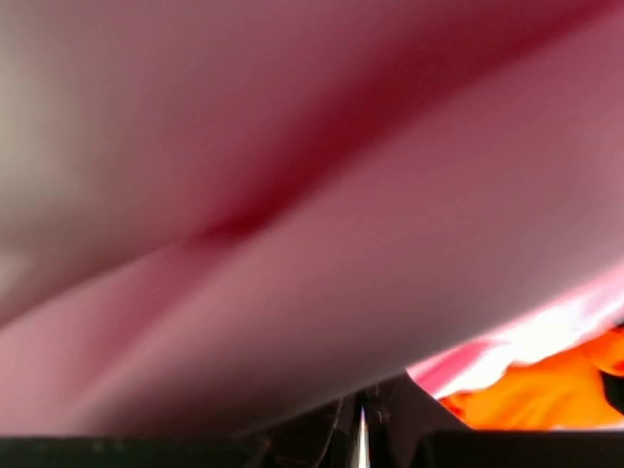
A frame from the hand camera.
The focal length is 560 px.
Find the distance between the spot at (478, 51) and the camera. Measure in centimeters. Round it. Number only. Answer: 10
From the camera, how far is the spot at (202, 288), in centimeters? Round it. Number only. Answer: 11
Camera-to-spot at (246, 92) range, in centimeters? Round it. Number only. Answer: 9
For the log: distance between the spot at (187, 156) and the spot at (84, 65), in centimeters? Round it. Number only. Answer: 2
Along the viewing direction, how far away is the spot at (187, 156), in centimeters? Round it. Number only. Answer: 10
What's the distance from my viewpoint to the spot at (224, 40), in centimeters? Round it. Number only. Answer: 9
How far away from the viewer does the spot at (206, 48) sit, in centimeters? Round it. Number only. Answer: 9
Say the depth of the spot at (84, 65). Measure in centimeters. Round it. Number only. Answer: 8
